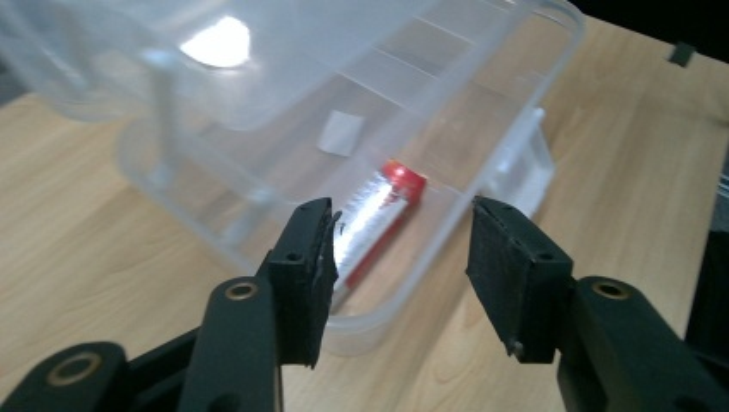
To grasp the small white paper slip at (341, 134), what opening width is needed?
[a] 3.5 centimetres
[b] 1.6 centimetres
[a] 3.5 centimetres
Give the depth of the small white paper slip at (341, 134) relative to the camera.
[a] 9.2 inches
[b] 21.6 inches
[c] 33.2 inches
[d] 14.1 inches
[d] 14.1 inches
